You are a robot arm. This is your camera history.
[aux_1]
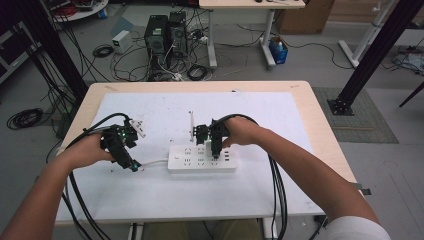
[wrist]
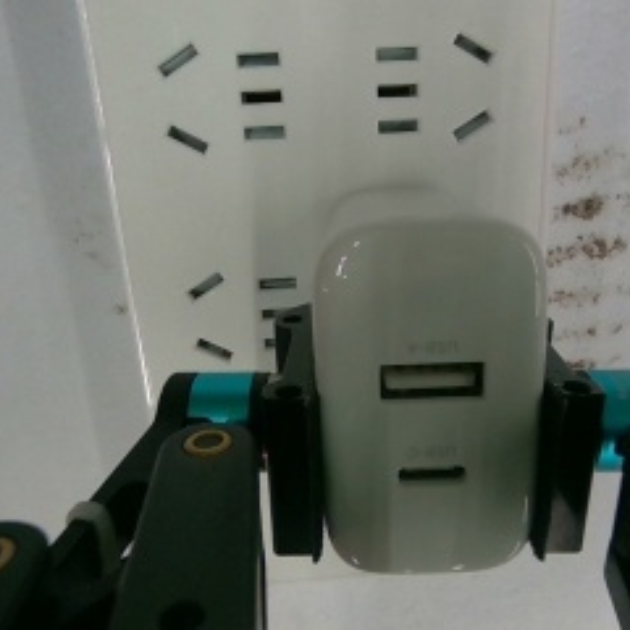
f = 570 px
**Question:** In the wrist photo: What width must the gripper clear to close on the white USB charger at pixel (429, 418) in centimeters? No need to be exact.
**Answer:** 3 cm

